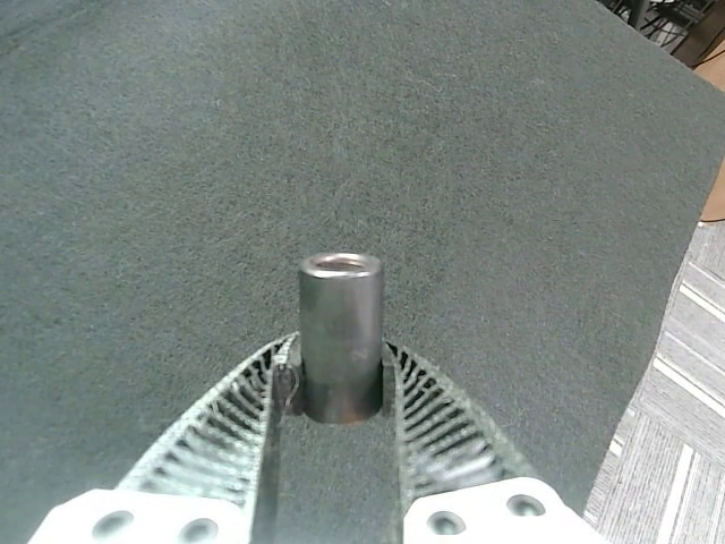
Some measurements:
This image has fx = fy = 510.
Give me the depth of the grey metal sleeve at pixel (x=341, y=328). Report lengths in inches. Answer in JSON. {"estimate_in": 4.6}
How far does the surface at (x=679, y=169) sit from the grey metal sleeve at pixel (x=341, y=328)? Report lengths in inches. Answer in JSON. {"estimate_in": 10.4}
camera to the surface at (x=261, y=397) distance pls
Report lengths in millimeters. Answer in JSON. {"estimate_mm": 105}
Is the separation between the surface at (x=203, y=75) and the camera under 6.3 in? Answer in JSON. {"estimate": false}
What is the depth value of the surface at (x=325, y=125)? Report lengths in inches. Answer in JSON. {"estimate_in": 9.2}
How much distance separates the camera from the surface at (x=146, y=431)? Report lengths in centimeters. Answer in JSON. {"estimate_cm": 16.4}
